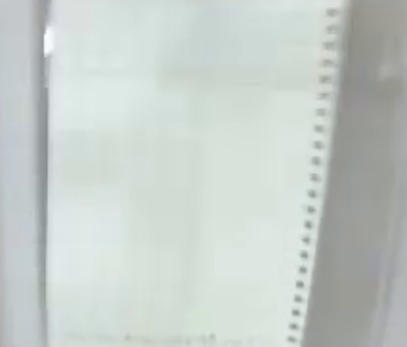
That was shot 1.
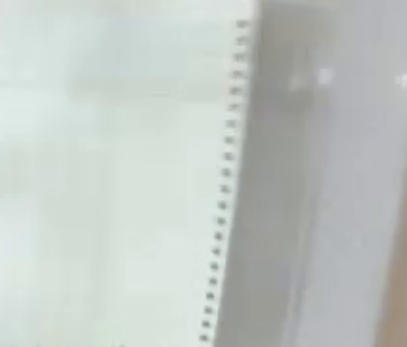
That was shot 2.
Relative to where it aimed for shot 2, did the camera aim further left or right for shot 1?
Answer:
left
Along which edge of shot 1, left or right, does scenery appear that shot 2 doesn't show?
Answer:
left
